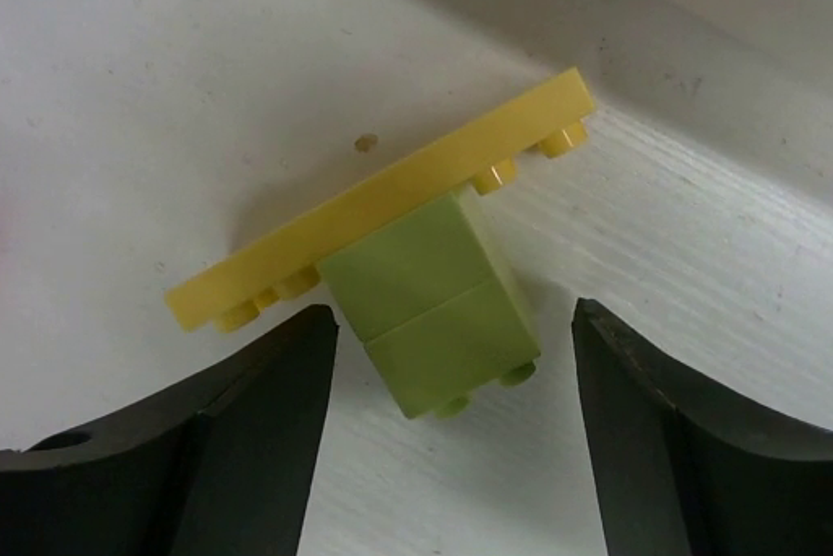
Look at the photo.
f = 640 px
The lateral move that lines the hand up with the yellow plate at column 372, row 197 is 1.5cm left.
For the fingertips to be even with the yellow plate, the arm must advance 0.6cm.
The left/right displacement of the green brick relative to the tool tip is 0.3cm left.
